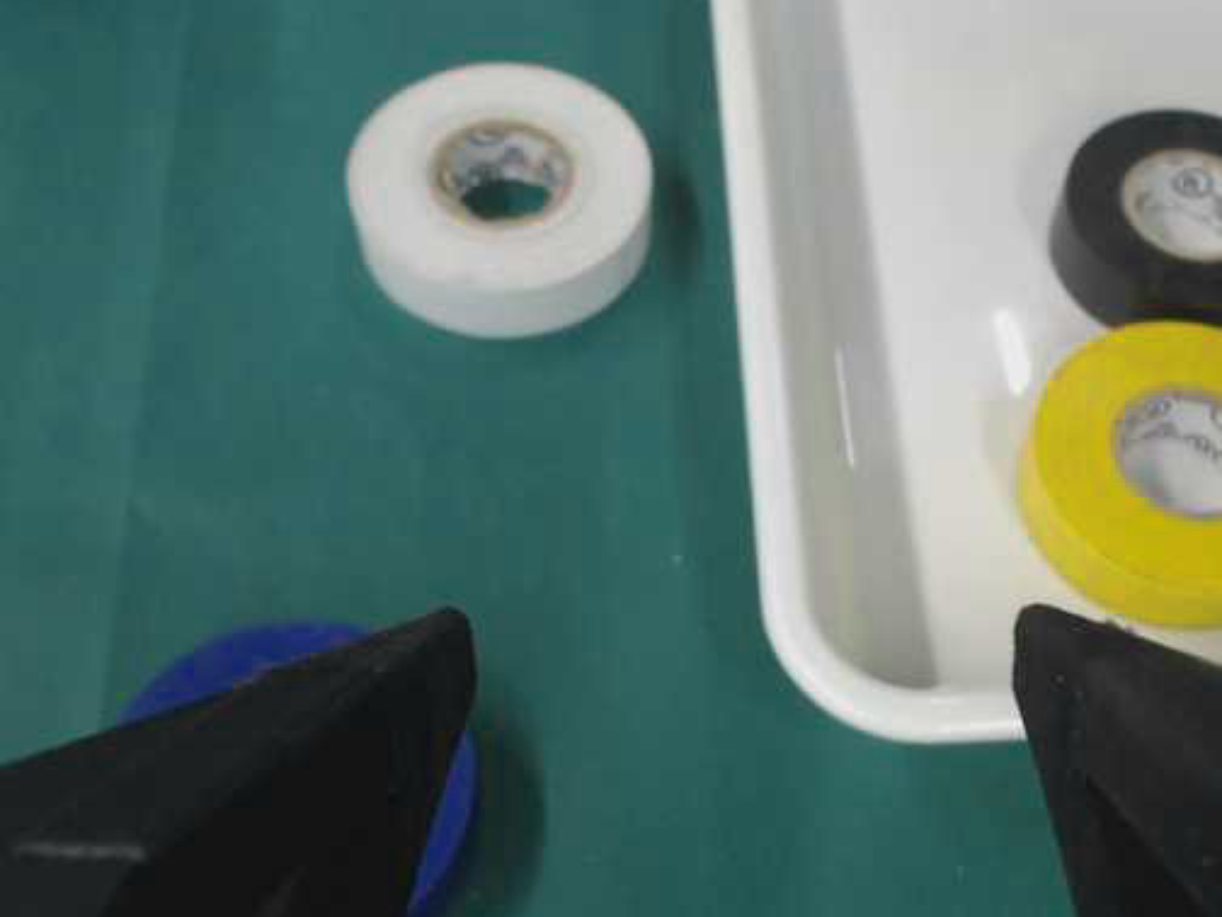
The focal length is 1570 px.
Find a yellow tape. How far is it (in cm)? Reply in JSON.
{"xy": [1194, 391], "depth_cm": 37.6}
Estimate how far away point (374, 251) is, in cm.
38.9
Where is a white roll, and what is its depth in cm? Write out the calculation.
Location: (466, 137)
Edge pixels: (350, 200), (648, 200)
Span in the image = 648 - 350 = 298 px
Physical span: about 7.4 cm
Depth = focal length * physical span / span in the image = 1570 * 7.4 / 298 = 39.0 cm
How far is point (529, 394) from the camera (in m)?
0.39
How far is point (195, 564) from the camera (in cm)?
35.8
